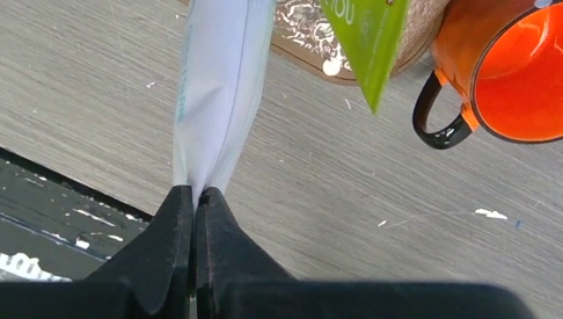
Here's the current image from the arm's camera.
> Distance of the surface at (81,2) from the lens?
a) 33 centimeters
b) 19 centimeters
a) 33 centimeters
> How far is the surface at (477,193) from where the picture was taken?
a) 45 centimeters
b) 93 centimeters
a) 45 centimeters
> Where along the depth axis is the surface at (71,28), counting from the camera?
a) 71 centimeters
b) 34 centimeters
b) 34 centimeters
